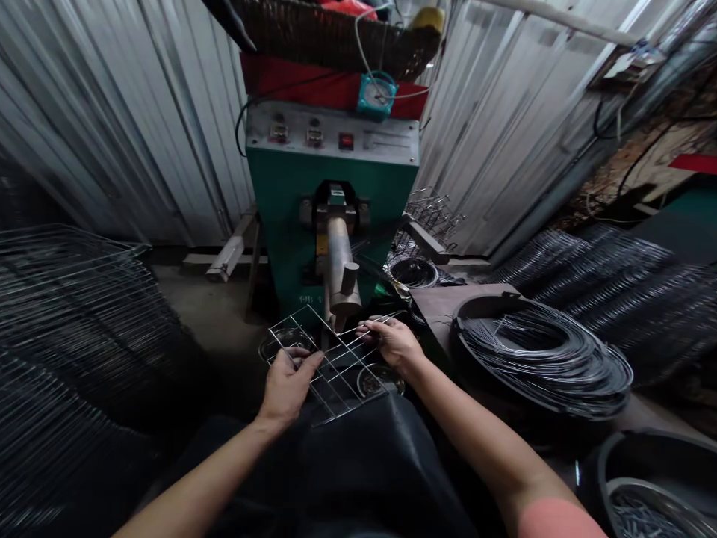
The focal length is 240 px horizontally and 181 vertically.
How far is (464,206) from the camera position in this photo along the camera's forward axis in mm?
1360

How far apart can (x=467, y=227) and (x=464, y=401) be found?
55.89 inches

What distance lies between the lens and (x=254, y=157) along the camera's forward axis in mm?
474

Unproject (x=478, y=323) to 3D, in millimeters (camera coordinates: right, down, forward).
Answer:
(360, 215, 690)

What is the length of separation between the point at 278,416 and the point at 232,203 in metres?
1.218

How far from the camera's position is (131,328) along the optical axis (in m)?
0.514

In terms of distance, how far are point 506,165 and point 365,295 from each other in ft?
3.745

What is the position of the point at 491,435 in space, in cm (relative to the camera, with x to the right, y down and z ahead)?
(15.3, 25.4, 26.1)

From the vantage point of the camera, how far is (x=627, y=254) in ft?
3.476

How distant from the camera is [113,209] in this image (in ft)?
3.856

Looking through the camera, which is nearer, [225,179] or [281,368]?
[281,368]

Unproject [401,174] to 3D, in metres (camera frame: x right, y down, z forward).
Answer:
(0.096, -0.276, 0.526)

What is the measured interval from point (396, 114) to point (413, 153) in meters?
0.111

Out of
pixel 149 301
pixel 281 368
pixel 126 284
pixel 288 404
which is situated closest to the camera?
pixel 288 404

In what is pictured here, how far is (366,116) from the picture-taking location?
500mm

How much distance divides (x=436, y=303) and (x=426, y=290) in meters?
0.091

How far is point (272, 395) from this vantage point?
0.951 ft

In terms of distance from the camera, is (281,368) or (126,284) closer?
(281,368)

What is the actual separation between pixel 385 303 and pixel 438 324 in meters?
0.286

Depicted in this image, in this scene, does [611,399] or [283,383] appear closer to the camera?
[283,383]

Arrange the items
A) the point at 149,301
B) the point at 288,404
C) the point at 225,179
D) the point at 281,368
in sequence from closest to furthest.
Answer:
the point at 288,404, the point at 281,368, the point at 149,301, the point at 225,179

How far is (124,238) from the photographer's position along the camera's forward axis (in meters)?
1.377

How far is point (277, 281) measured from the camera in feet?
2.581
